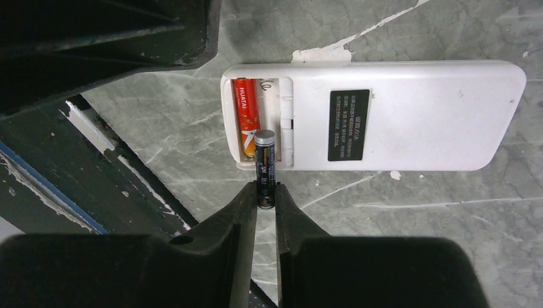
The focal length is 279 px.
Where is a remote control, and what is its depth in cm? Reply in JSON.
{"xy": [410, 115], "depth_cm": 12.6}
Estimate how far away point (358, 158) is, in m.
0.139
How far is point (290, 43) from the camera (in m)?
0.129
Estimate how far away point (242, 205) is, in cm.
10.6
